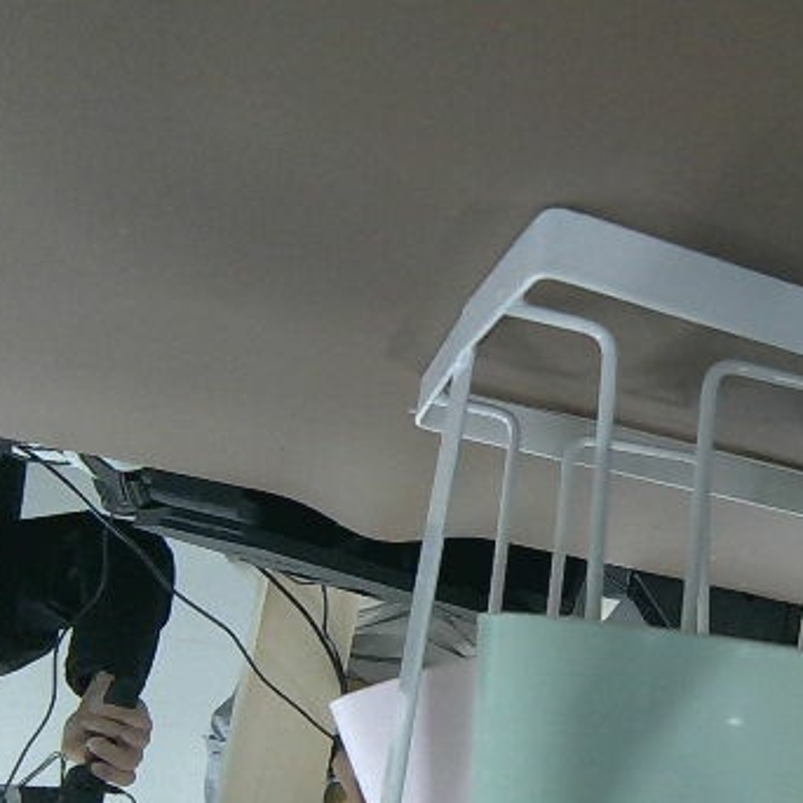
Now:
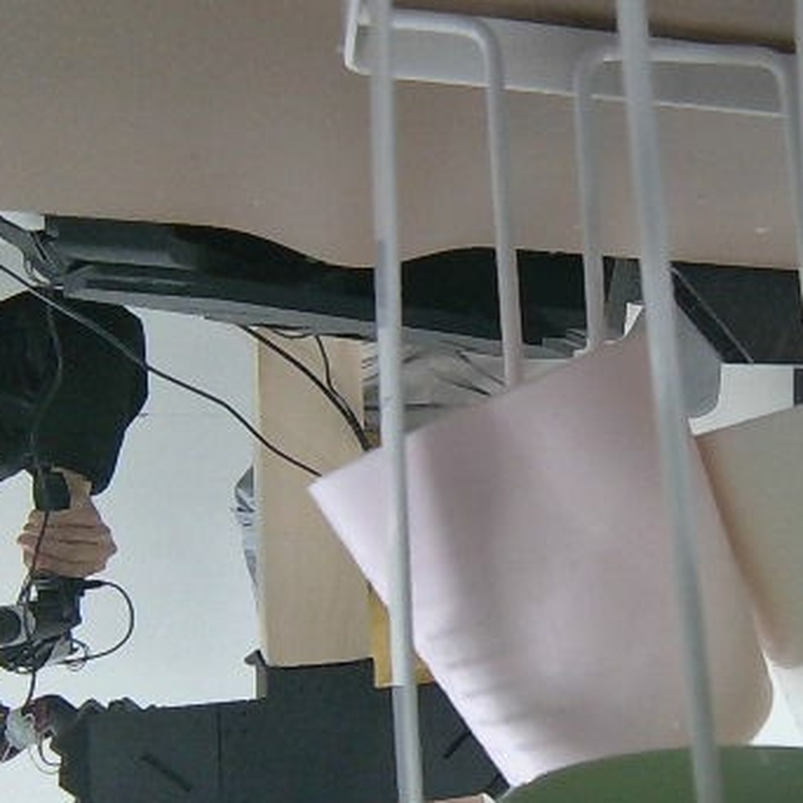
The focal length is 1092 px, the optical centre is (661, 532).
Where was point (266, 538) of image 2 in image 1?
[231, 768]
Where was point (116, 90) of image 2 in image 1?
[248, 405]
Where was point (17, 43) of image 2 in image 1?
[196, 372]
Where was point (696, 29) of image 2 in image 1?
[650, 430]
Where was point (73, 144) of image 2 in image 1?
[199, 429]
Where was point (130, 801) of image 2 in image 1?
out of view
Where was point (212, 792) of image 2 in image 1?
out of view
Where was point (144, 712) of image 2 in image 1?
out of view
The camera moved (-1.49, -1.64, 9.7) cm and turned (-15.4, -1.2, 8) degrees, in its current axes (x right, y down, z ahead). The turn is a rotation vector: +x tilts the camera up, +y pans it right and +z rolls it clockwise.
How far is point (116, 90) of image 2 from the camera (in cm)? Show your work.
Match in image 1: (248, 405)
Lens distortion: small
Without the rotation = (248, 405) rotated by (15.4, 1.2, -8) degrees = (213, 156)
Parallax in x = 213 - 116 = 97 px
Pixels from centre = 213 - 661 = -448 px
Depth = (focal length * move right - pixels from centre * move ahead) / parallax = (1092 * (-1.49) - (-448) * 9.7) / 97 = (-1627.08 - (-4345.6)) / 97 = 2718.52 / 97 = 28.0 cm
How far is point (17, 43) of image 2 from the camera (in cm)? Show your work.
Match in image 1: (196, 372)
Lens distortion: small
Without the rotation = (196, 372) rotated by (15.4, 1.2, -8) degrees = (151, 128)
Parallax in x = 151 - 17 = 134 px
Pixels from centre = 151 - 661 = -510 px
Depth = (focal length * move right - pixels from centre * move ahead) / parallax = (1092 * (-1.49) - (-510) * 9.7) / 134 = (-1627.08 - (-4947)) / 134 = 3319.92 / 134 = 24.8 cm
